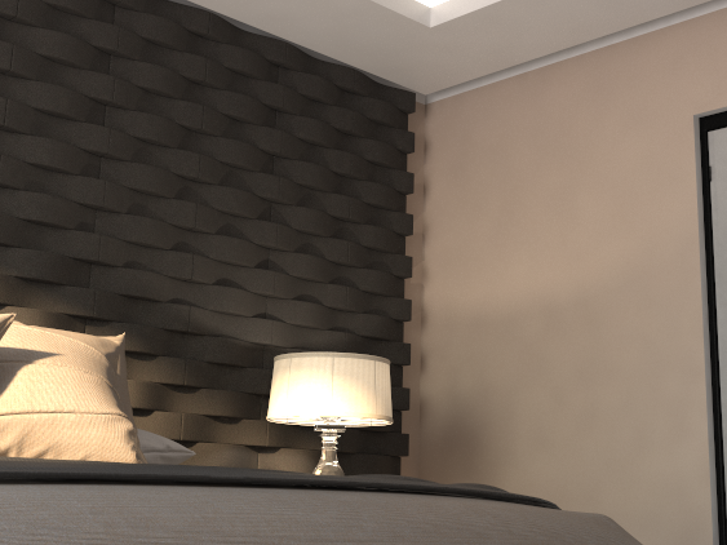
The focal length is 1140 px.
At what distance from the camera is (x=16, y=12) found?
395 centimetres

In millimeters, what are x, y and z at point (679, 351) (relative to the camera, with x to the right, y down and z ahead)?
(1197, 300, 4270)

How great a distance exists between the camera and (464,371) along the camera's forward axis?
5.07 m

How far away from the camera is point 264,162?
4.69 meters

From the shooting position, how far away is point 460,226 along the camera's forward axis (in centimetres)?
523

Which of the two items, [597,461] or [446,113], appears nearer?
[597,461]

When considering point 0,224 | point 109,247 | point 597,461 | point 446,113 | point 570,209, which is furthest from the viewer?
point 446,113

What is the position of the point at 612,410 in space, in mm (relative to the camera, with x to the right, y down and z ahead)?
(980, 539, 4456)

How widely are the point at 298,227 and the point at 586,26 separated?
4.76ft

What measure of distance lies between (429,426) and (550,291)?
884 mm

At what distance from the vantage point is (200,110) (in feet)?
14.6

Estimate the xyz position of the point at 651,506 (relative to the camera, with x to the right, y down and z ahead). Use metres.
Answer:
(1.08, 0.88, 4.26)

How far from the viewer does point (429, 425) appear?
5.17 metres

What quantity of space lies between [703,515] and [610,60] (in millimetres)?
1896

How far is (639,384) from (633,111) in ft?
3.66

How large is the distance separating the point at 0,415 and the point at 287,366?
1.57 m

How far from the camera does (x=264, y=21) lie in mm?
4642

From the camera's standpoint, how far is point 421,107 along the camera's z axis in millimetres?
5516

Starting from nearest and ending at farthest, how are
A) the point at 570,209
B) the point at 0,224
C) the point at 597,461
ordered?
the point at 0,224, the point at 597,461, the point at 570,209

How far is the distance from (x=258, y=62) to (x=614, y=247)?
64.8 inches

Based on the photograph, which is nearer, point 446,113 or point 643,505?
point 643,505

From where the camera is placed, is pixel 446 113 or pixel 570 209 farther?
pixel 446 113

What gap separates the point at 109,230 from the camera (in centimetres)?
414
